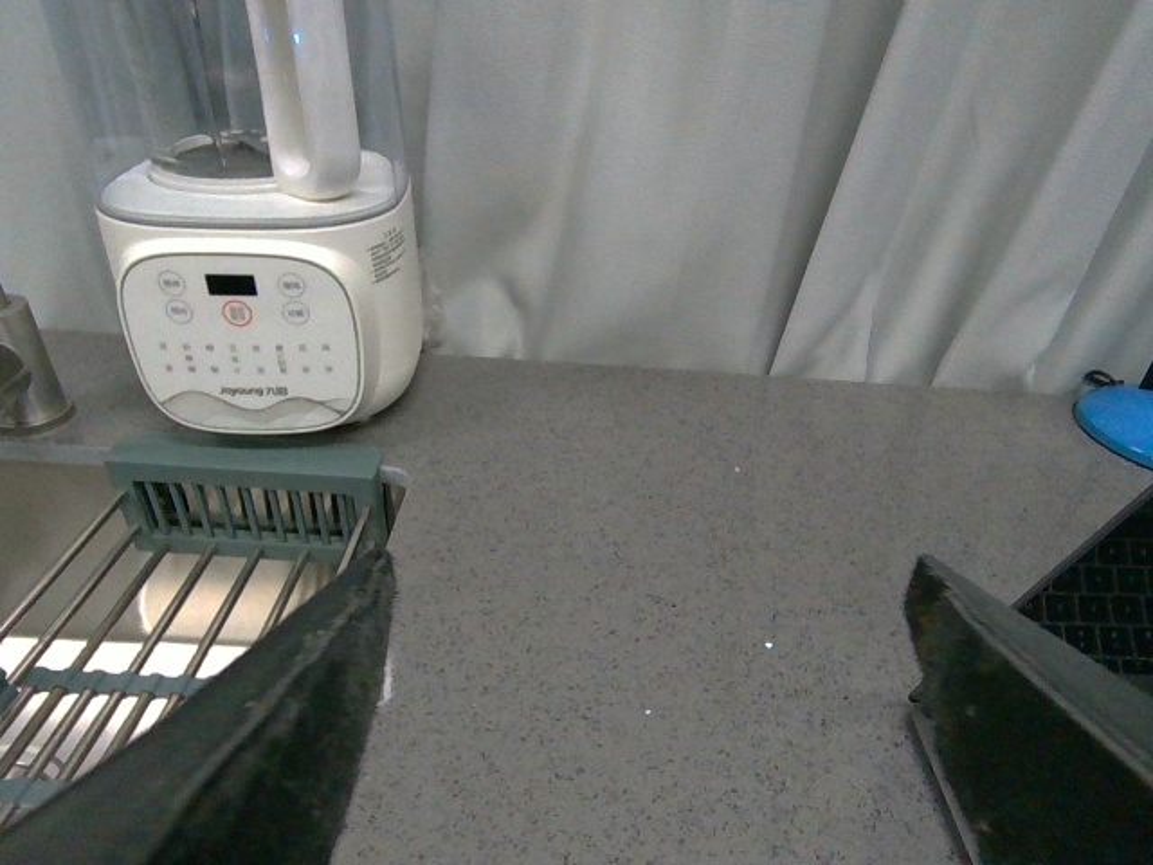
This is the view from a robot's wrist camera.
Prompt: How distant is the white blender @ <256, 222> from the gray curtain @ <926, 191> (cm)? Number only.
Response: 52.8

